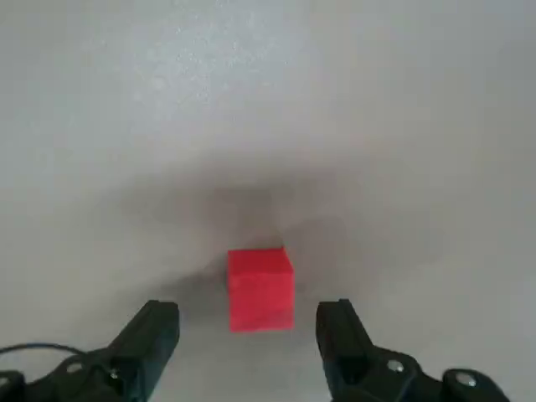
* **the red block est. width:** 3.4 cm.
